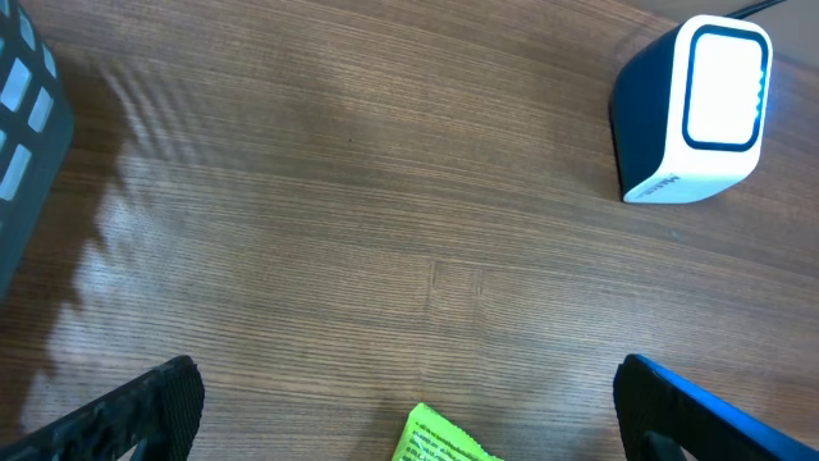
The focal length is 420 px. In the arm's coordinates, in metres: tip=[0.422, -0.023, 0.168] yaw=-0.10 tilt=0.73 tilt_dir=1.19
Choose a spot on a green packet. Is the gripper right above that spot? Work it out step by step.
Green packet: at (437, 441)
Spot straight below the gripper: (340, 349)
Error right in the image ≈ 0.058 m
Error up in the image ≈ -0.051 m
Image right, in the arm's axes = (cos(yaw), sin(yaw)) = (cos(-0.10), sin(-0.10)) = (0.995, -0.100)
Image up, in the arm's axes = (-sin(yaw), cos(yaw)) = (0.100, 0.995)
Move = error right * image right + error up * image up = 0.058 * (0.995, -0.100) + (-0.051) * (0.100, 0.995) = (0.053, -0.057) m
Goal = tip + move = (0.422, -0.023) + (0.053, -0.057) = (0.475, -0.080) m
Length of the move = sqrt(0.053^2 + (-0.057)^2) = 0.078 m
Lined up (within 0.02 m)? 0.078 >= 0.02, so no
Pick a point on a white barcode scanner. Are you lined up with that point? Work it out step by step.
White barcode scanner: at (689, 95)
Spot straight below the gripper: (340, 349)
Error right in the image ≈ 0.228 m
Error up in the image ≈ 0.175 m
Image right, in the arm's axes = (cos(yaw), sin(yaw)) = (cos(-0.10), sin(-0.10)) = (0.995, -0.100)
Image up, in the arm's axes = (-sin(yaw), cos(yaw)) = (0.100, 0.995)
Move = error right * image right + error up * image up = 0.228 * (0.995, -0.100) + 0.175 * (0.100, 0.995) = (0.244, 0.151) m
Goal = tip + move = (0.422, -0.023) + (0.244, 0.151) = (0.666, 0.128) m
Length of the move = sqrt(0.244^2 + 0.151^2) = 0.287 m
Lined up (within 0.02 m)? 0.287 >= 0.02, so no
